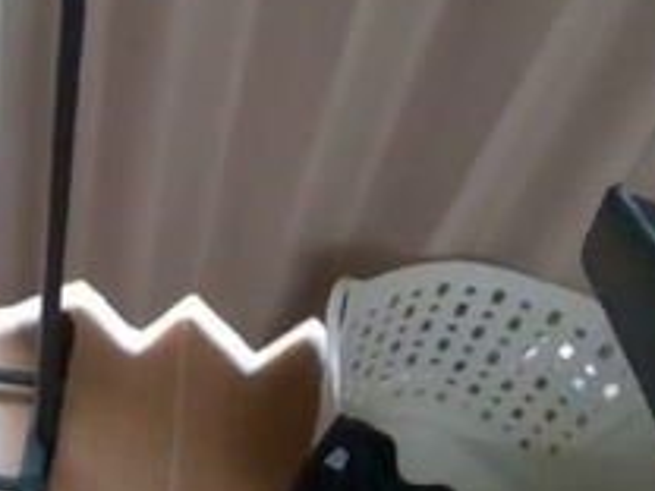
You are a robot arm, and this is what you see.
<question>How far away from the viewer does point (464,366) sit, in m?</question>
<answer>About 1.370 meters.</answer>
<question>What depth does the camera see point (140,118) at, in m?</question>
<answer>Maybe 1.147 meters.</answer>
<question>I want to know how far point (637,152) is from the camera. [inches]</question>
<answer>Roughly 46.5 inches.</answer>
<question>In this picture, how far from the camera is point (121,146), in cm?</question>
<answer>Its depth is about 119.3 centimeters.</answer>
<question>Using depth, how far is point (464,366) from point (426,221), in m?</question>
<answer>Roughly 0.225 meters.</answer>
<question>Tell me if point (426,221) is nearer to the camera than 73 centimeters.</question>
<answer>no</answer>
